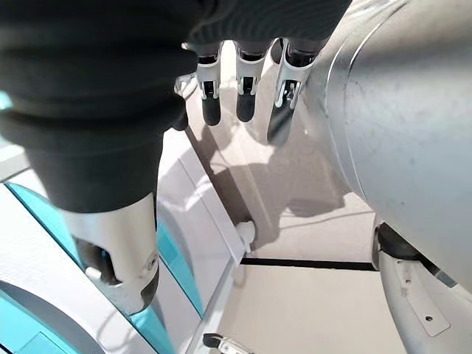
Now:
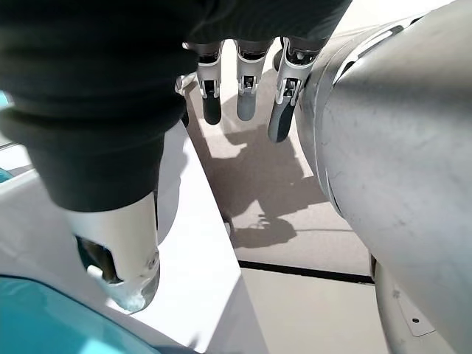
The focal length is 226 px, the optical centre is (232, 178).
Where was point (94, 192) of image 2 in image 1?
on the gripper
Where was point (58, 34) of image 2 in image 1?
on the gripper
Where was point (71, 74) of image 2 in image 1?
on the gripper
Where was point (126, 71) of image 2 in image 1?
on the gripper
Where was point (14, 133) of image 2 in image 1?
on the gripper
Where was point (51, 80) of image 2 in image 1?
on the gripper
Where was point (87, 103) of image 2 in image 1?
on the gripper
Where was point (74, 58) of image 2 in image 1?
on the gripper
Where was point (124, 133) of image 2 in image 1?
on the gripper
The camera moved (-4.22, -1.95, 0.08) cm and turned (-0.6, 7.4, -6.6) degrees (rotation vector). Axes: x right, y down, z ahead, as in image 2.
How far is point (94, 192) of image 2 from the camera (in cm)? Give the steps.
Same point in image 1: it moves with the camera, so can't triangulate
Estimated depth ≈ 5.5 cm
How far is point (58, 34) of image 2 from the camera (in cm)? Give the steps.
Same point in image 1: it moves with the camera, so can't triangulate
Estimated depth ≈ 3.7 cm
